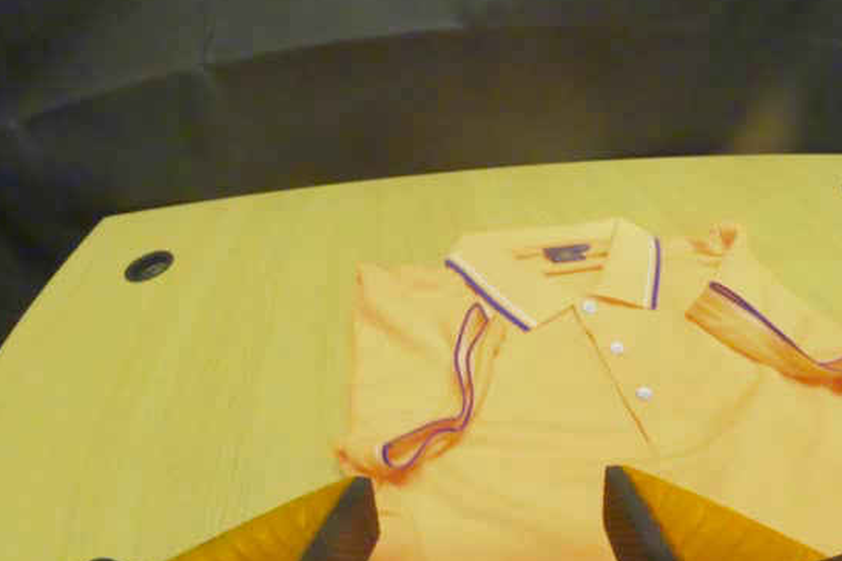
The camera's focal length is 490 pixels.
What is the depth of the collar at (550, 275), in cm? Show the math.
True span ≈ 15.7 cm
Opposite edges: (470, 284), (660, 265)
Span in pixels = √((660 − 470)² + (284 − 265)²) = 191 px
Depth = focal length × true span / span in pixels = 490 × 15.7 / 191 = 40.3 cm
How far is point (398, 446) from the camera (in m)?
0.24
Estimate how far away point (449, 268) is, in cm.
41.1
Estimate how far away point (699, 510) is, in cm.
10.9
